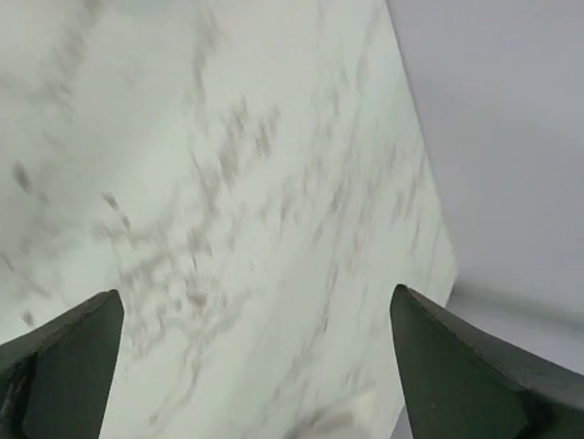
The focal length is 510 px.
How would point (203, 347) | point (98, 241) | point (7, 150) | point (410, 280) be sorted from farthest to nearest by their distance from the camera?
point (410, 280)
point (203, 347)
point (98, 241)
point (7, 150)

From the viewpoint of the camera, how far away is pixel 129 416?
38.5 centimetres

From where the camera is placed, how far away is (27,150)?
284 millimetres

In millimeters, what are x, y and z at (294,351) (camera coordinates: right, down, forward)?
(2, 148, 570)

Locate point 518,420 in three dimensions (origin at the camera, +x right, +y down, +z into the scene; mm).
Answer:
(34, 30, 77)

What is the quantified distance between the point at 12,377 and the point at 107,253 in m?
0.272

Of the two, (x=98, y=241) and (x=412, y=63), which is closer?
(x=98, y=241)

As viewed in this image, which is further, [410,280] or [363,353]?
[410,280]

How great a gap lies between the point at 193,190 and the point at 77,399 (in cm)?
29.7

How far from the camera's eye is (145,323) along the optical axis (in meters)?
0.380

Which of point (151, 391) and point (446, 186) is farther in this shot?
point (446, 186)

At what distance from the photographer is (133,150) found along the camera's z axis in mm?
344

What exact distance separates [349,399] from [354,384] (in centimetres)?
2.2

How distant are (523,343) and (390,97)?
23.79 inches

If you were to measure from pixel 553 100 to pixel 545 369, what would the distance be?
597mm

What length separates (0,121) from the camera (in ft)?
0.882

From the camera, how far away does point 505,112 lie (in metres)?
0.652

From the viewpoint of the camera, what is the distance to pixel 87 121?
312mm

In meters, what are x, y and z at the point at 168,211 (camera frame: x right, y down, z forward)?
(-0.094, -0.006, 0.380)

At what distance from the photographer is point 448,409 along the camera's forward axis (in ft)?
0.343

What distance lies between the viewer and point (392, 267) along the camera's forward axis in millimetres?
754

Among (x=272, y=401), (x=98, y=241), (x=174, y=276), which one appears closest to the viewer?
(x=98, y=241)

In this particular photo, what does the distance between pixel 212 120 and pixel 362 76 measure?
0.789 feet
